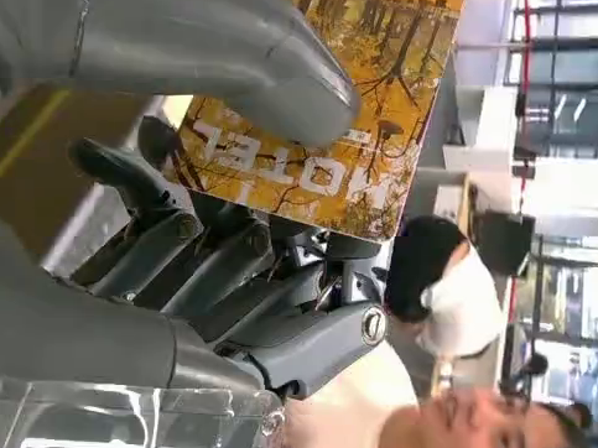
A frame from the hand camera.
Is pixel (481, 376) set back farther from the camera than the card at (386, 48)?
Yes
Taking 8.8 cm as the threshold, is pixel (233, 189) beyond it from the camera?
Yes
